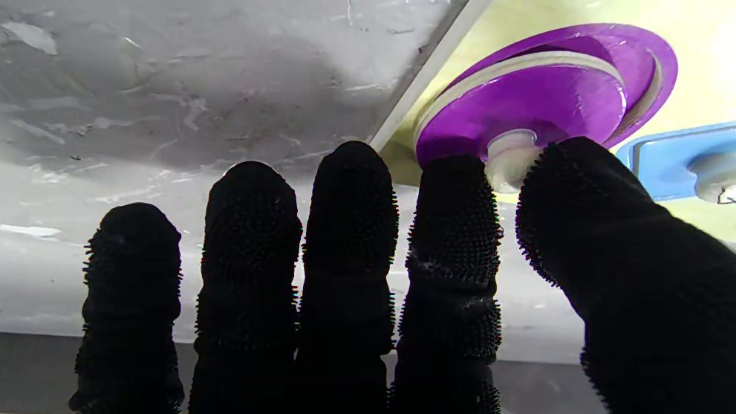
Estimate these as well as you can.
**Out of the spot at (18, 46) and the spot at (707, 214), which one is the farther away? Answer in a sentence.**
The spot at (707, 214) is deeper.

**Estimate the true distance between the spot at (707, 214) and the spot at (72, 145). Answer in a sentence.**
It's about 0.197 m.

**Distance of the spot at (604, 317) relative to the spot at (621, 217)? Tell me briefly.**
Approximately 0.017 m.

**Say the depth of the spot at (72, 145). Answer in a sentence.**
That's 0.098 m.

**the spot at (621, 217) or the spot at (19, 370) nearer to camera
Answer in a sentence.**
The spot at (621, 217) is closer.

